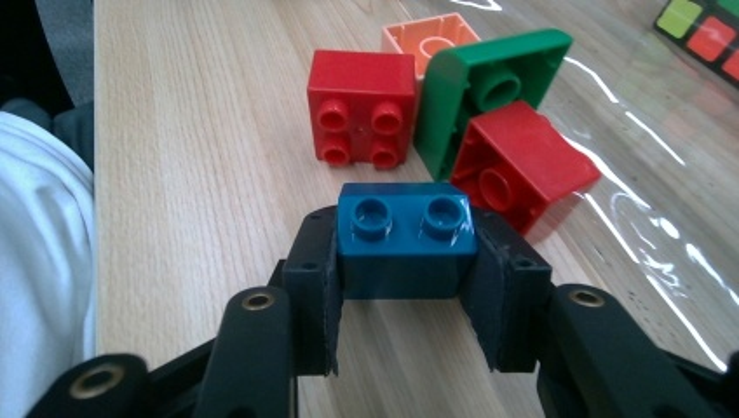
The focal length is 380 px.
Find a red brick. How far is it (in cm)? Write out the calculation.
Position in the image: (525, 166)
Endpoints: (469, 123), (554, 202)
Apparent span = √((554 - 469)² + (202 - 123)²) = 116 px
Physical span ≈ 3.1 cm
Distance from the camera = focal length · physical span / apparent span = 380 · 3.1 / 116 = 10.2 cm
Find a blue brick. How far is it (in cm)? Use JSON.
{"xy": [405, 237], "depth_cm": 8.1}
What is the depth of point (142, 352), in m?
0.100
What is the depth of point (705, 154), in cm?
13.9
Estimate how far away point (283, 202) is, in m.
0.125
